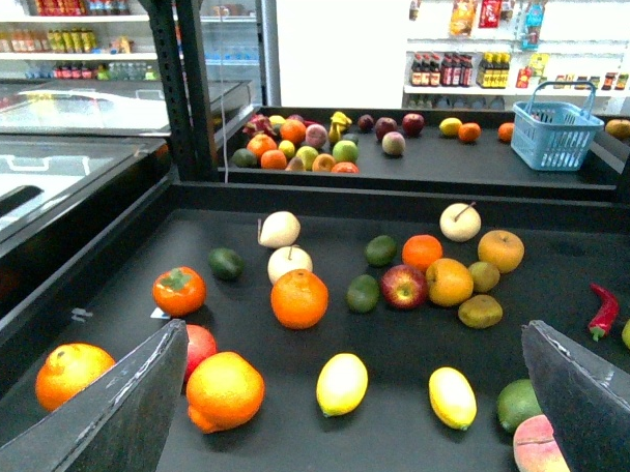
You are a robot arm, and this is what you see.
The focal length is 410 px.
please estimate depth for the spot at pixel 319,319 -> The spot at pixel 319,319 appears at a camera distance of 0.697 m.
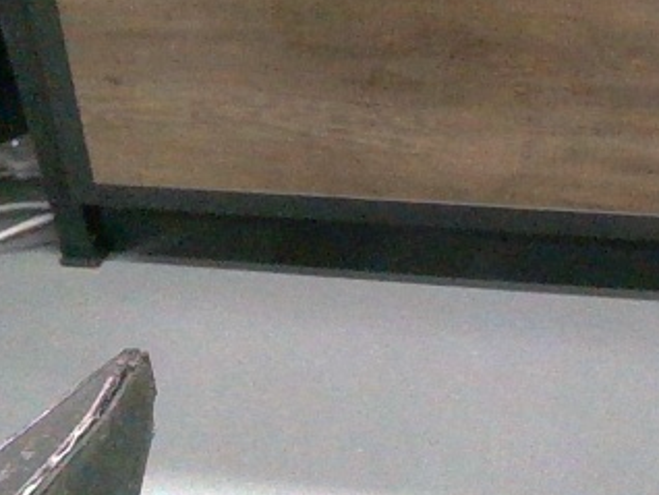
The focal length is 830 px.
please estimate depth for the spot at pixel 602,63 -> The spot at pixel 602,63 appears at a camera distance of 0.735 m.
